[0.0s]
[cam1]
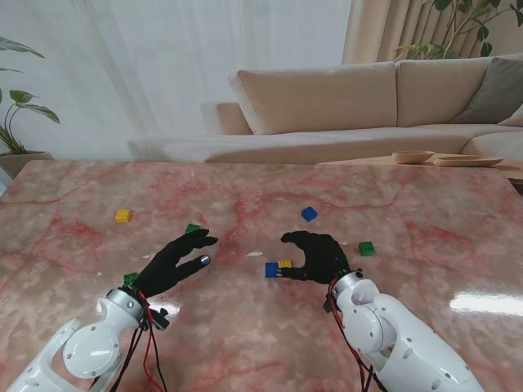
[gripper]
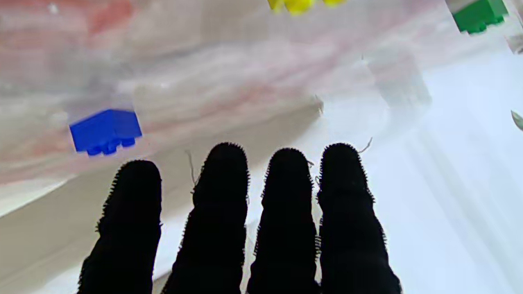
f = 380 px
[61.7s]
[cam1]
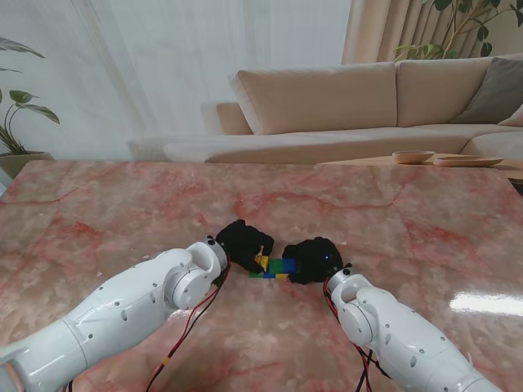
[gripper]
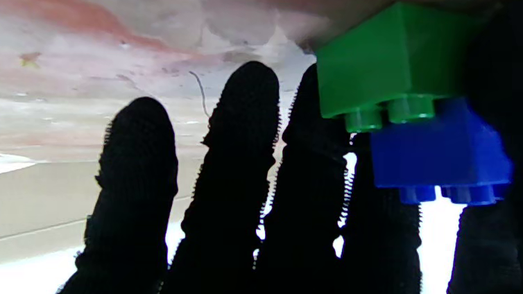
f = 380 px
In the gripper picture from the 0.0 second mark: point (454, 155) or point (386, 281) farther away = point (454, 155)
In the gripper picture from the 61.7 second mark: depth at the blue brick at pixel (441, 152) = 0.081 meters
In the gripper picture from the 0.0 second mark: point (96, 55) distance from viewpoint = 0.169 meters
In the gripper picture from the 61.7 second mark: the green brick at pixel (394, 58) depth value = 0.076 meters
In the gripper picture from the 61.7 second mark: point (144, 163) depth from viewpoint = 0.107 meters
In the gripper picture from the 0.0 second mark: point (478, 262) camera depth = 0.617 meters
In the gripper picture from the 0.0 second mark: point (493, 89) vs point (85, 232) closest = point (85, 232)
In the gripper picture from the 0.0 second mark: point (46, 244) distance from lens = 0.405 meters
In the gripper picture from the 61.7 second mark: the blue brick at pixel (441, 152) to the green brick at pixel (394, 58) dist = 0.023 meters
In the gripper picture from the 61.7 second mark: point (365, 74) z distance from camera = 0.084 meters
